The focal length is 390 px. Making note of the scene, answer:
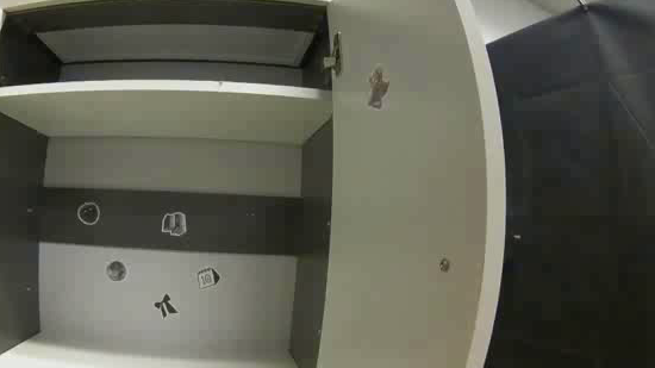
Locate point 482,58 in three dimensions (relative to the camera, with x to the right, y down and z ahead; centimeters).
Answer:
(10.0, -8.7, 21.1)

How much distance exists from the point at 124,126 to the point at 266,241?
35.9 centimetres

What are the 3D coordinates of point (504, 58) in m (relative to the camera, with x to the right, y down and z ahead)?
(0.657, -0.504, 1.193)

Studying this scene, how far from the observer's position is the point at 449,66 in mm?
233

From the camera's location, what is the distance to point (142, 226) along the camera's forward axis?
649 millimetres

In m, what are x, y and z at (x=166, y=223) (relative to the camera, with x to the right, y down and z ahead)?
(-0.301, 0.082, 0.664)

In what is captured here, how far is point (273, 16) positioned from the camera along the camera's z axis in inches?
20.84

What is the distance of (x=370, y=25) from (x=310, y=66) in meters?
0.312

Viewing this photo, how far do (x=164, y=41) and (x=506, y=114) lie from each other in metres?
1.067

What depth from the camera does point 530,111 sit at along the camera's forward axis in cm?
107.9

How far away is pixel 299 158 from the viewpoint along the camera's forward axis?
75.7 cm

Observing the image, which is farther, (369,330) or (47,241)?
(47,241)

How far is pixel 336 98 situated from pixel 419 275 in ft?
0.952

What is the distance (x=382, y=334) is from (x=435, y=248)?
10.3cm

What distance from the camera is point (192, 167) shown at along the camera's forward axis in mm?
697

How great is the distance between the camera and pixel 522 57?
1.110m

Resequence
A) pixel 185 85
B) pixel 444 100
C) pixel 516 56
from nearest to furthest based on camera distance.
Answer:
pixel 444 100, pixel 185 85, pixel 516 56

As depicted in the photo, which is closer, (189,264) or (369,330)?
(369,330)

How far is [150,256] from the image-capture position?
2.114 ft

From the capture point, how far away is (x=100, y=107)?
0.483 m

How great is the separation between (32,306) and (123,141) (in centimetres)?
41.9

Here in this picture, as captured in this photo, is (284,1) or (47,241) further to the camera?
(47,241)

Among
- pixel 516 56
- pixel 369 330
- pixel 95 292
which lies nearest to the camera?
pixel 369 330
